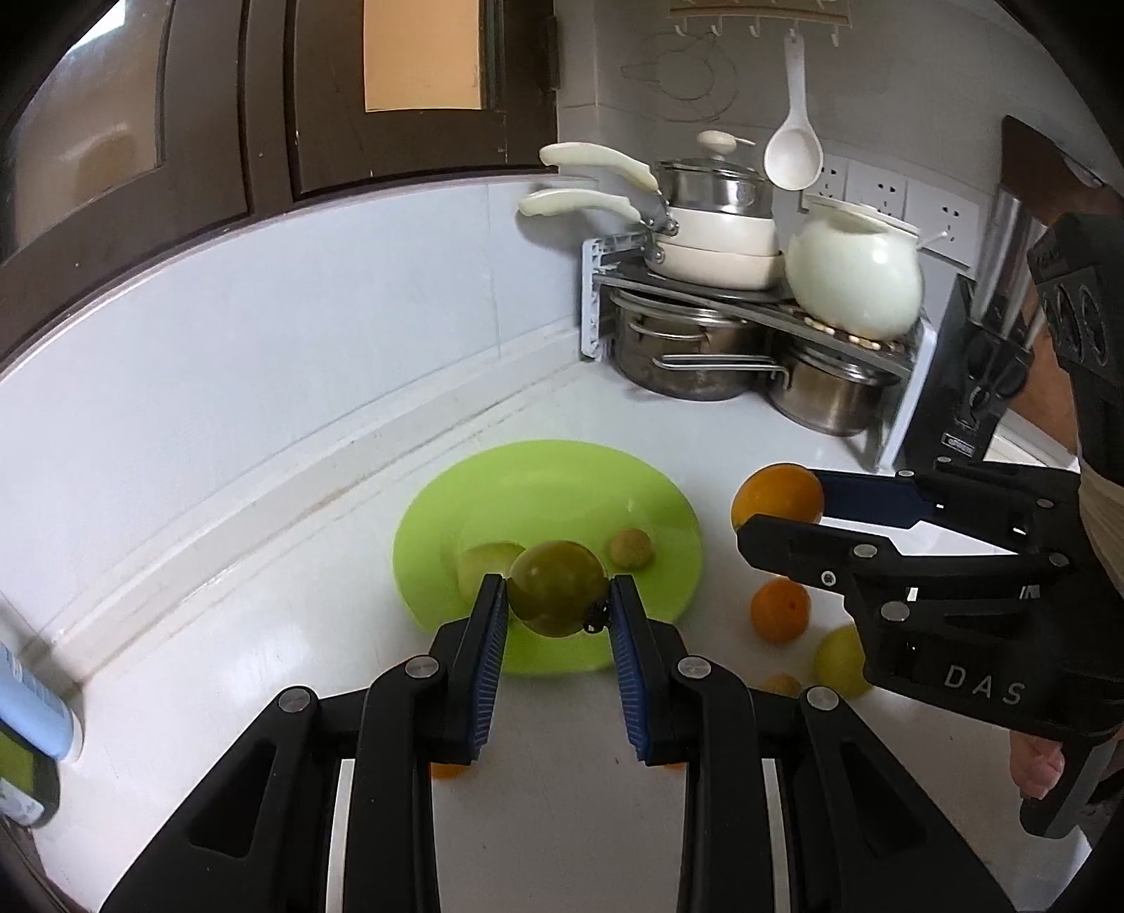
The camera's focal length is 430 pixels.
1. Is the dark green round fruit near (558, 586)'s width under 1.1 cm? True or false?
False.
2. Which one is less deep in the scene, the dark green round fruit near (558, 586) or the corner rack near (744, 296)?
The dark green round fruit.
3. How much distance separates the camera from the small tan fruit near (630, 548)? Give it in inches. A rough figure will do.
Roughly 11 in.
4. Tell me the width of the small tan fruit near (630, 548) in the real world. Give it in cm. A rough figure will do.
Roughly 3 cm.
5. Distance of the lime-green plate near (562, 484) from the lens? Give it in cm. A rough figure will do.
Roughly 36 cm.
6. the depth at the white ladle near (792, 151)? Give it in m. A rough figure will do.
Roughly 0.32 m.
